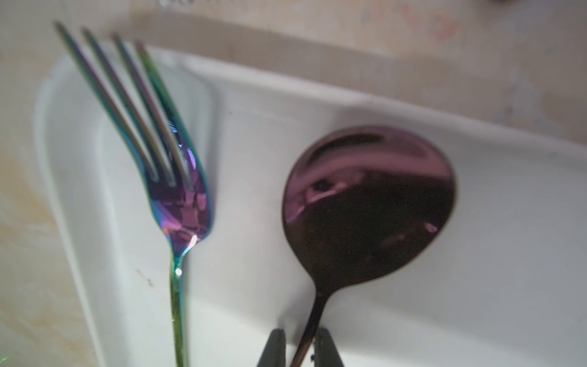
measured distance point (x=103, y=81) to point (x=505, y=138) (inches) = 4.1
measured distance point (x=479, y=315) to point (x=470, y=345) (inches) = 0.6
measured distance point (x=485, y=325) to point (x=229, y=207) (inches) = 3.7
